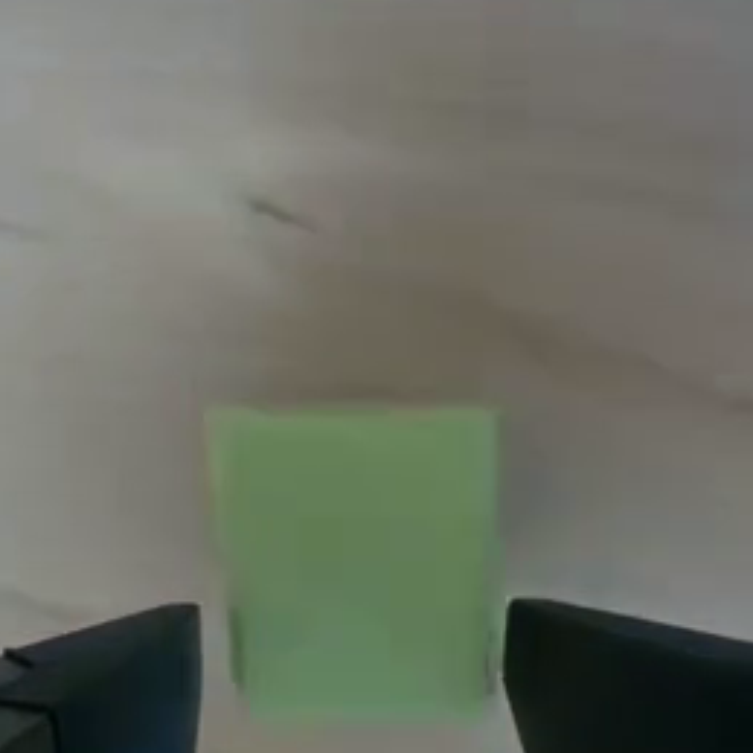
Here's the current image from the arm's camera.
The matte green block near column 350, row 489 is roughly 3.2 cm across.
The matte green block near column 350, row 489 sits 10.8 cm from the camera.
